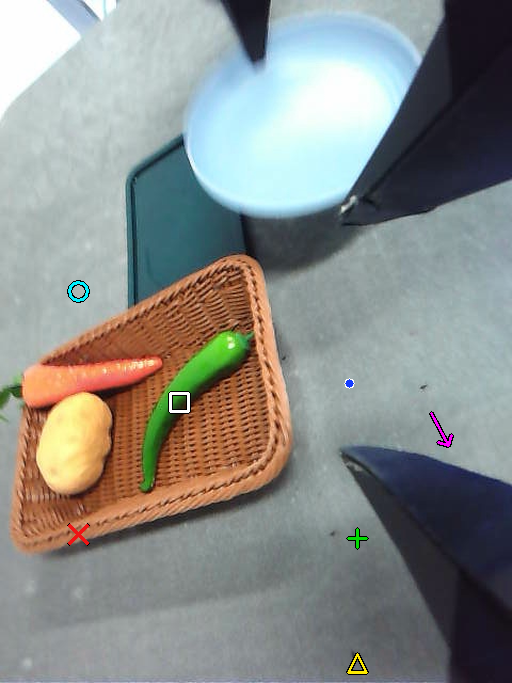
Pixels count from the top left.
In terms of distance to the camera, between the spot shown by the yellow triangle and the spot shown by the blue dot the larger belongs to the spot shown by the blue dot.
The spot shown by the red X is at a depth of 15.3 inches.
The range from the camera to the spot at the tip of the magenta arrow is 12.7 inches.
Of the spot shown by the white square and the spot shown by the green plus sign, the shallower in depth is the spot shown by the green plus sign.
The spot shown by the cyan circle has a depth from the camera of 24.4 inches.
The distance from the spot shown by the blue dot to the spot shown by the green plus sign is 4.3 inches.
